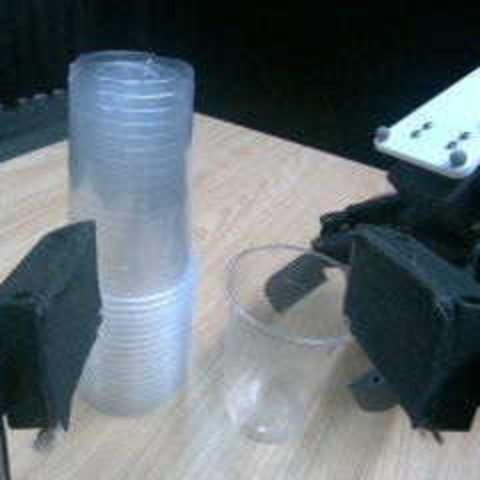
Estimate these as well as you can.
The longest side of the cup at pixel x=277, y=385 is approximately 105 mm.
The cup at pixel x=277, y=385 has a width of 56 mm.
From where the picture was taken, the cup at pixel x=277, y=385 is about 208 mm away.
